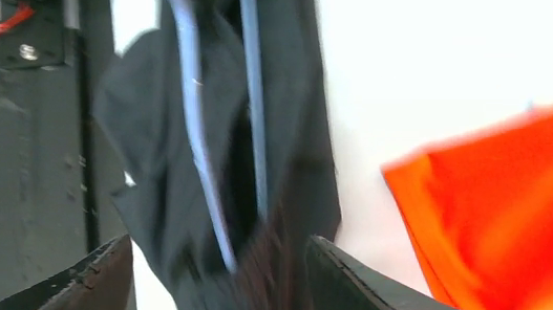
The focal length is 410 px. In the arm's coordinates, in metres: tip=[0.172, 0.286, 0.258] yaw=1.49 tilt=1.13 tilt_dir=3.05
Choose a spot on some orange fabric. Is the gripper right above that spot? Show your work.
Orange fabric: at (474, 196)
Spot straight below the gripper: (219, 273)
Gap right in the picture ~ 0.199 m
Gap up in the picture ~ 0.056 m
Picture right, in the arm's axes = (cos(yaw), sin(yaw)) = (cos(1.49), sin(1.49)) = (0.081, 0.997)
Picture up, in the arm's axes = (-sin(yaw), cos(yaw)) = (-0.997, 0.081)
Move = gap right * picture right + gap up * picture up = 0.199 * (0.081, 0.997) + 0.056 * (-0.997, 0.081) = (-0.040, 0.203) m
Goal = tip + move = (0.172, 0.286) + (-0.040, 0.203) = (0.132, 0.489) m
Distance to move = sqrt((-0.040)**2 + 0.203**2) = 0.207 m
Lined up (within 0.02 m)? 0.207 >= 0.02, so no
